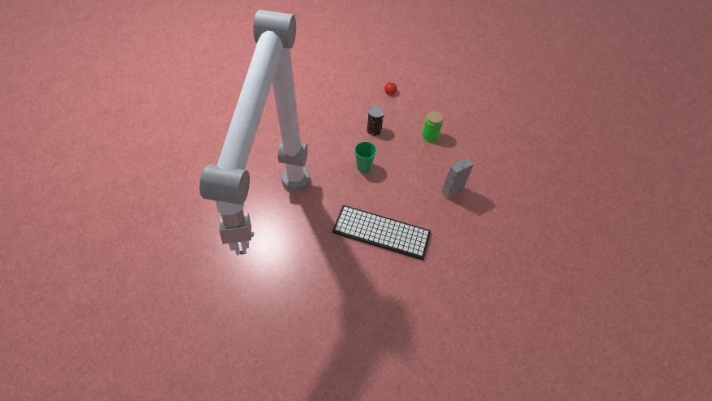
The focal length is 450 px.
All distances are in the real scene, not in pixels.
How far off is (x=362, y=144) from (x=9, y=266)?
1350 mm

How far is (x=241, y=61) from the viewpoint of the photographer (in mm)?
2268

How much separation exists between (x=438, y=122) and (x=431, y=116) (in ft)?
0.14

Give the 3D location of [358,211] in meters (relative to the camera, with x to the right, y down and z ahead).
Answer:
(0.008, 0.043, 1.772)

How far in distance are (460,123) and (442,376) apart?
3.733 feet

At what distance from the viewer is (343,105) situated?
2.12m

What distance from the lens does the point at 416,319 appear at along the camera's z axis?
5.082ft

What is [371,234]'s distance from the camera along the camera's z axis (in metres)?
1.71

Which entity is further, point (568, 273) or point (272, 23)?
point (568, 273)

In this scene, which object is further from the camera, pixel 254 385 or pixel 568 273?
pixel 568 273

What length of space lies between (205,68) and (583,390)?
207.9 cm

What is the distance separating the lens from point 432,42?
2427mm

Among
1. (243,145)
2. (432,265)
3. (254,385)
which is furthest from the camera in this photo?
(432,265)

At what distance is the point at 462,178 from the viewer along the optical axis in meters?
1.78

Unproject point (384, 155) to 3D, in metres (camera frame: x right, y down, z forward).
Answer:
(0.125, -0.195, 1.960)

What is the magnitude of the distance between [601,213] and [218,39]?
6.564ft

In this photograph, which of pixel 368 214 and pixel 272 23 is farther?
pixel 368 214

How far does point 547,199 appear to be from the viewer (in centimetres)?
186.7

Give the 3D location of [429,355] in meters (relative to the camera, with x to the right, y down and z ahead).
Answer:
(0.240, 0.506, 1.482)

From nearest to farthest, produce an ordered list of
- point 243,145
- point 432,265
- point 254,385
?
point 243,145 < point 254,385 < point 432,265

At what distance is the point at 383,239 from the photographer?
1703 millimetres

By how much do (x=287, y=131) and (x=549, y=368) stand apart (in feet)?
3.85

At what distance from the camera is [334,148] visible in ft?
6.47
